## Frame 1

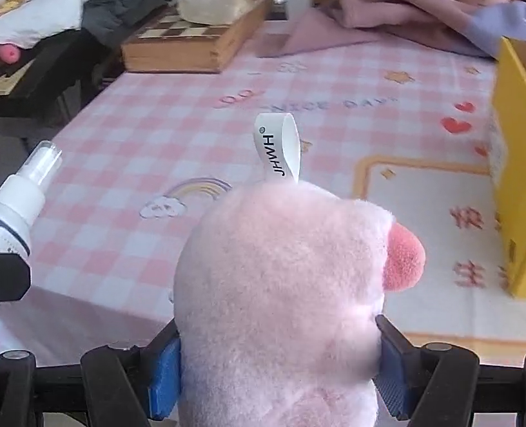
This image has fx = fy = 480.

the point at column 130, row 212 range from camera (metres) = 0.42
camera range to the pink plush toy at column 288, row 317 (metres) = 0.11
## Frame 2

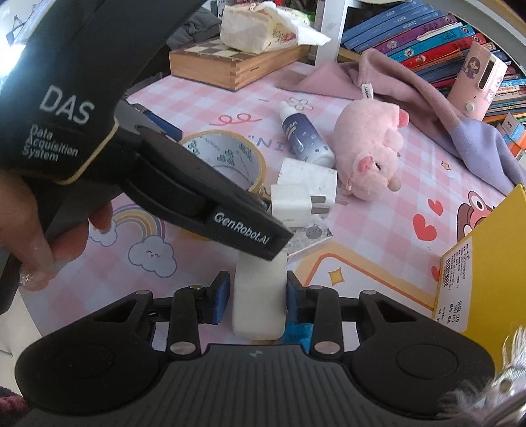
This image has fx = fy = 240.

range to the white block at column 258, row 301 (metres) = 0.12
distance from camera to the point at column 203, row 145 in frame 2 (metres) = 0.21
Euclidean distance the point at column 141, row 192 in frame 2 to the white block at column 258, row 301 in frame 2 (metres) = 0.08
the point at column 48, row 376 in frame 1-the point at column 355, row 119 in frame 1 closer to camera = point at column 48, row 376 in frame 1
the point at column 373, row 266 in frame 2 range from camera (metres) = 0.19
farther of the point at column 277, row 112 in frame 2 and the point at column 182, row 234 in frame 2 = point at column 277, row 112 in frame 2
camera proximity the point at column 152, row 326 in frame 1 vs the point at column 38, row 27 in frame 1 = point at column 152, row 326 in frame 1
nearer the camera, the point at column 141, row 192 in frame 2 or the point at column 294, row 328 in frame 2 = point at column 141, row 192 in frame 2
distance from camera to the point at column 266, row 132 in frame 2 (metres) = 0.27
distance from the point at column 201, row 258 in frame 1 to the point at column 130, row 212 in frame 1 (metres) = 0.32
